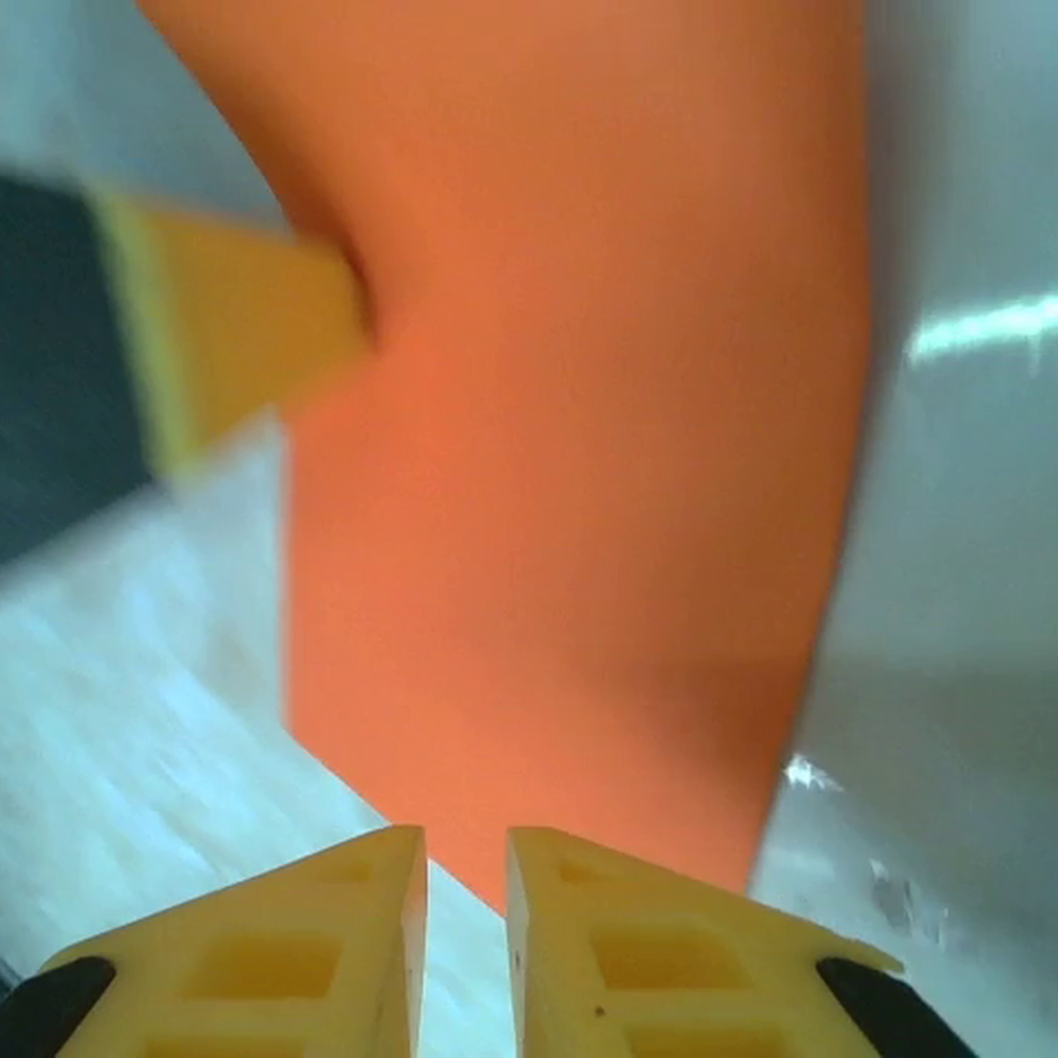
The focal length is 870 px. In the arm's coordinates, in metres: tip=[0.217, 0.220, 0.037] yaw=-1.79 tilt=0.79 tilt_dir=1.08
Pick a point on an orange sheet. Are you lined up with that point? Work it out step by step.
Orange sheet: pixel (567, 501)
Going straight down, the gripper lands at: (628, 763)
Error right in the image ≈ -0.011 m
Error up in the image ≈ 0.034 m
Image right, in the arm's axes = (cos(yaw), sin(yaw)) = (cos(-1.79), sin(-1.79)) = (-0.217, -0.976)
Image up, in the arm's axes = (-sin(yaw), cos(yaw)) = (0.976, -0.217)
Move = error right × image right + error up × image up = -0.011 × (-0.217, -0.976) + 0.034 × (0.976, -0.217) = (0.036, 0.003) m
Target = tip + move = (0.217, 0.220) + (0.036, 0.003) = (0.253, 0.223) m
Distance to move = √(0.036² + 0.003²) = 0.036 m
Lined up (within 0.02 m)? 0.036 ≥ 0.02, so no
